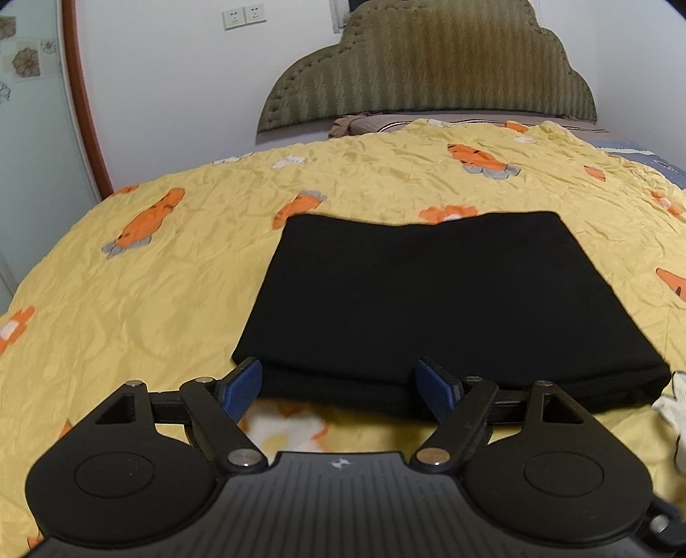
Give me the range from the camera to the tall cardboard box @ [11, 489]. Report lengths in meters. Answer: not found
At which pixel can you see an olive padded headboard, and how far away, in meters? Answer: [429, 73], 1.171 metres
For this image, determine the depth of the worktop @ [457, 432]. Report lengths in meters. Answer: no worktop in view
